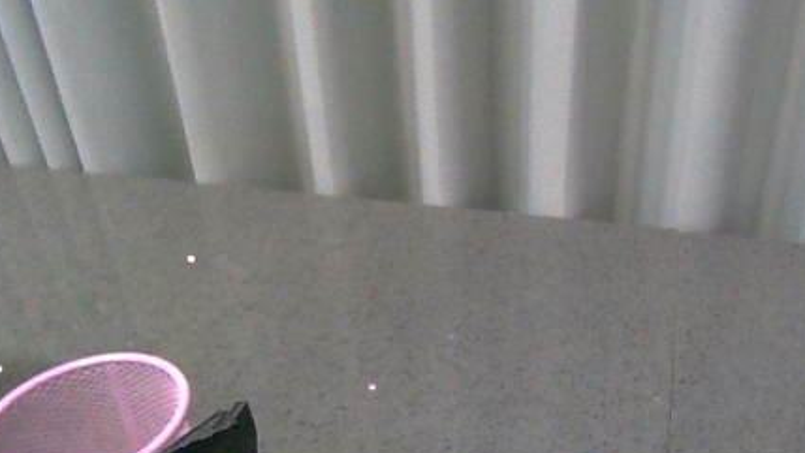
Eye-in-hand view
<question>Would the NumPy slice img[:, :img.shape[1] // 2] include the pink cup?</question>
<answer>Yes</answer>
<question>Does the pink cup fall inside the right half of the frame?</question>
<answer>No</answer>
